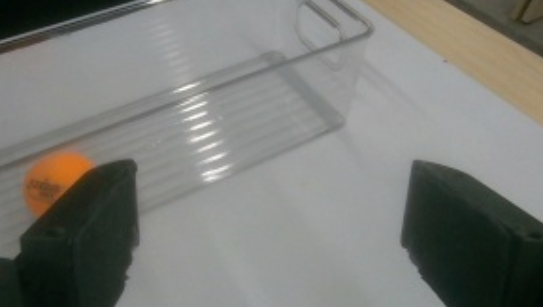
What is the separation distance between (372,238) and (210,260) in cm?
9.0

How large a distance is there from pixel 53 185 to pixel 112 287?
0.449ft

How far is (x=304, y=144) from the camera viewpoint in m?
0.275

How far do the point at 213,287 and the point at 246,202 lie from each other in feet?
0.180

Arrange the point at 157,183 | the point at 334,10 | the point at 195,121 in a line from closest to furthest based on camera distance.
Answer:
the point at 195,121, the point at 157,183, the point at 334,10

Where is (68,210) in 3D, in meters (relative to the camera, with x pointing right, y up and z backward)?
(-0.036, -0.010, -0.070)

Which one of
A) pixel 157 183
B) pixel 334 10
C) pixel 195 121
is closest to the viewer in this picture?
pixel 195 121

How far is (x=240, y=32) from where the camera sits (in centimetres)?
30.3

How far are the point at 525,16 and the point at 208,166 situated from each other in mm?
1707

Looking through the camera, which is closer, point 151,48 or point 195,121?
point 195,121

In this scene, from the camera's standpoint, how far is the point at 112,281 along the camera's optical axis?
0.255 ft

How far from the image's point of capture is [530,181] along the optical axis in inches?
10.37

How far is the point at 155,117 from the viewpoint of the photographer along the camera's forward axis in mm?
190

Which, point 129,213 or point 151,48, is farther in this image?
point 151,48

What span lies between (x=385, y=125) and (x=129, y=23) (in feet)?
0.595

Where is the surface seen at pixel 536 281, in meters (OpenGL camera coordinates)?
(0.043, -0.021, -0.071)

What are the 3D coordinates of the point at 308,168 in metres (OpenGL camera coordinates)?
(0.023, -0.010, -0.262)

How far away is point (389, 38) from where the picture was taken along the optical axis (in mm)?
353

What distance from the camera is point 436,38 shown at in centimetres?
38.8

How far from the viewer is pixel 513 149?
0.916ft

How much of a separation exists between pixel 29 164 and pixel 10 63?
91 mm

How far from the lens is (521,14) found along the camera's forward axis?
156.7 cm

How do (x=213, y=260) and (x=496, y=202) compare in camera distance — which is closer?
(x=496, y=202)
